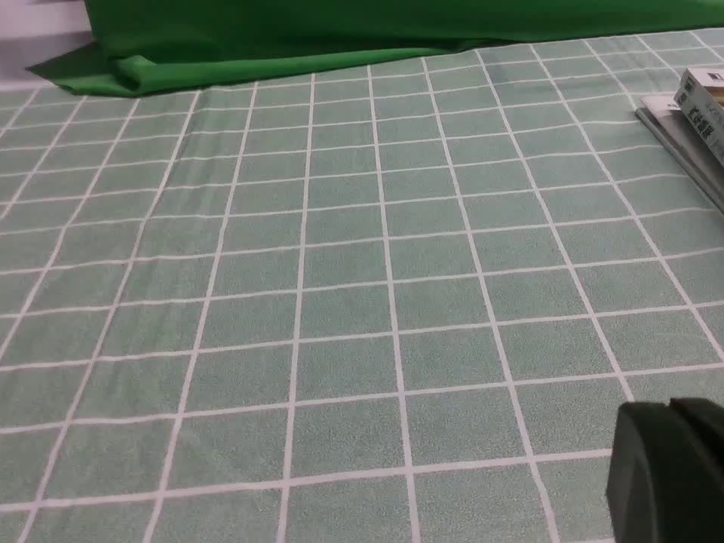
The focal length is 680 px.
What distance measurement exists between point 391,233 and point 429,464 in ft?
0.540

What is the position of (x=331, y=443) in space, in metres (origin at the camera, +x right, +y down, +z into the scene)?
(-0.013, 0.071, 0.282)

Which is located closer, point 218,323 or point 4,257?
point 218,323

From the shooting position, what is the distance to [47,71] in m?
0.662

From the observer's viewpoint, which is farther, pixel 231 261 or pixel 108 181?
pixel 108 181

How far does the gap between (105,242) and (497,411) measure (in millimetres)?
266

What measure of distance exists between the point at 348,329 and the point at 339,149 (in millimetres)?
190

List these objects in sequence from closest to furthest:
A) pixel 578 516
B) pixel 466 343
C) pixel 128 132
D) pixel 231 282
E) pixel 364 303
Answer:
pixel 578 516
pixel 466 343
pixel 364 303
pixel 231 282
pixel 128 132

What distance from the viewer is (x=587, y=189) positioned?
16.05 inches

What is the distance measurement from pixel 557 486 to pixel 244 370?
0.151 metres

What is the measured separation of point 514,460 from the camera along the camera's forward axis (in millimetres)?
263

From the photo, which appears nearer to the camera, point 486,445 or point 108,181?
point 486,445

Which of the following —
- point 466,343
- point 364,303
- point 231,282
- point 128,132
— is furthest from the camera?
point 128,132

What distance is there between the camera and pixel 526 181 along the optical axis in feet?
1.392

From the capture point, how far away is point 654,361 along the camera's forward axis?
29.3cm

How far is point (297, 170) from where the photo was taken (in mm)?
471

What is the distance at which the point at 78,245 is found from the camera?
42.5 centimetres

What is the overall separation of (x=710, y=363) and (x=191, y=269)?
27.2 cm

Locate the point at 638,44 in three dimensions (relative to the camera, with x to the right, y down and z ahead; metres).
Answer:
(0.236, -0.194, 0.572)

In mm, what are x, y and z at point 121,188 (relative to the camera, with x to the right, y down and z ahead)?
(-162, -56, 477)

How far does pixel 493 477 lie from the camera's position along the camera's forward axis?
0.849ft

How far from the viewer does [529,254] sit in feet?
1.196

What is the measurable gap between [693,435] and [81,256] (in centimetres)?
38.6
